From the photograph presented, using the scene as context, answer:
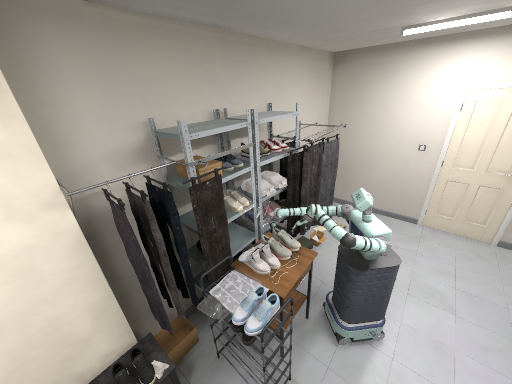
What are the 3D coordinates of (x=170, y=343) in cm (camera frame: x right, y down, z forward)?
(-81.5, 144.4, 202.2)

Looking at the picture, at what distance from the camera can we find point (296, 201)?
229.6 cm

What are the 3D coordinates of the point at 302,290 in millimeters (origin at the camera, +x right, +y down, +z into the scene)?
(542, 1147, 2471)

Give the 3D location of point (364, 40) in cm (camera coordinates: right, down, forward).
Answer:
(132.4, -184.9, 258.9)

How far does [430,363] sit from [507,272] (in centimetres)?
179.6

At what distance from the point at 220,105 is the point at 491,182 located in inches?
139.15

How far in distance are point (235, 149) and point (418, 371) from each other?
2312 millimetres

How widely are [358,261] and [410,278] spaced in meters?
1.465

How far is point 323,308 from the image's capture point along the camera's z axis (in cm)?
225.7

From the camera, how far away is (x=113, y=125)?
1335mm

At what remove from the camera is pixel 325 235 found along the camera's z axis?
10.999 feet

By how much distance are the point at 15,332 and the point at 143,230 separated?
739 mm

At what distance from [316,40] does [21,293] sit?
3213 mm

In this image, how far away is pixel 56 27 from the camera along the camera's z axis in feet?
3.456

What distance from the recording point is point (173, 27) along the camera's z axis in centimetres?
146.5

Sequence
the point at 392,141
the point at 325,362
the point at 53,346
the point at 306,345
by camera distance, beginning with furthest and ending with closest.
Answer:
1. the point at 392,141
2. the point at 306,345
3. the point at 325,362
4. the point at 53,346

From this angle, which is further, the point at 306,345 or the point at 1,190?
the point at 306,345

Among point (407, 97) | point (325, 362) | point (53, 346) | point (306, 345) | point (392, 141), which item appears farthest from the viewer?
point (392, 141)

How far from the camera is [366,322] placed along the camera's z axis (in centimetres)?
185.3

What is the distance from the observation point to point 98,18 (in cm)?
116.3

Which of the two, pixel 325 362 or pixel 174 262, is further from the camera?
pixel 325 362

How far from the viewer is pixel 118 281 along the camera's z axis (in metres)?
1.597

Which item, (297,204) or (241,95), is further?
(297,204)
